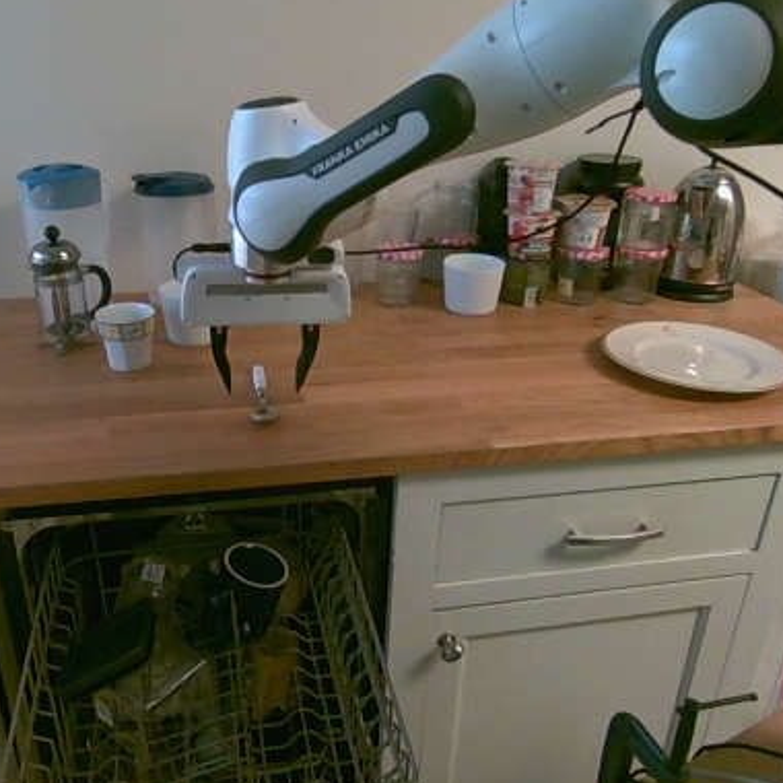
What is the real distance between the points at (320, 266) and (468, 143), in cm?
28.1
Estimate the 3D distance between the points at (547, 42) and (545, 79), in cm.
2.7
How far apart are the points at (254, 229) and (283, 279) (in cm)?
17.0
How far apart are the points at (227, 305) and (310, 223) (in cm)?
23.2
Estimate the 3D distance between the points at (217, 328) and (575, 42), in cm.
50.8
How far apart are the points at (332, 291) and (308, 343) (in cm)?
7.5
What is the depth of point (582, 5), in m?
0.605
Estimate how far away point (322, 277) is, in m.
0.944
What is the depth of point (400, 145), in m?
0.687
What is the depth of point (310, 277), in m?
0.942
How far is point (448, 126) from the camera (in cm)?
66.5
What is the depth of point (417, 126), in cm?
67.6
